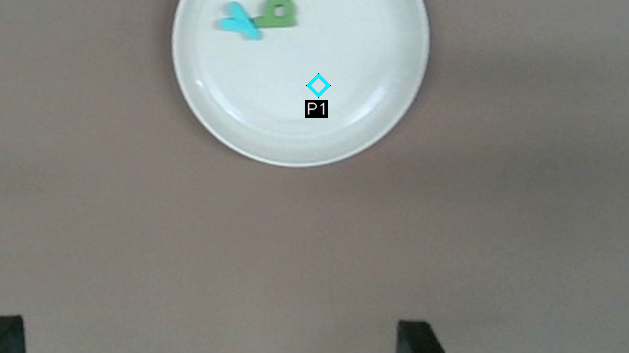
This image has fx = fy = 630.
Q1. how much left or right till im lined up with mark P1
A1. Approximately 2.5 inches right.

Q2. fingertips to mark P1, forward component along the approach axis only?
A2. Looks like 14.2 inches.

